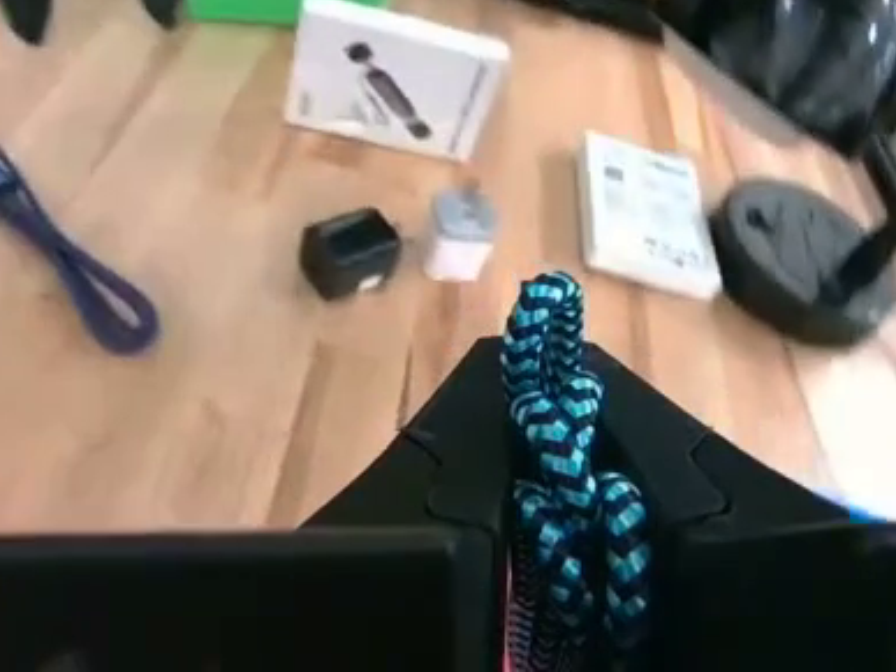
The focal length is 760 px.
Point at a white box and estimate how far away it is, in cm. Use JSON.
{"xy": [399, 68], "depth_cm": 42.6}
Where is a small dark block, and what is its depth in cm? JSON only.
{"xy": [348, 251], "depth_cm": 35.9}
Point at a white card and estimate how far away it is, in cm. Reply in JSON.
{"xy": [642, 209], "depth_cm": 47.1}
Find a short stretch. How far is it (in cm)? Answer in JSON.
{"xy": [547, 330], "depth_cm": 9.4}
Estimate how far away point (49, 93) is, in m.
0.414
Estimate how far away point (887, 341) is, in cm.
48.5
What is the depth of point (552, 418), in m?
0.080
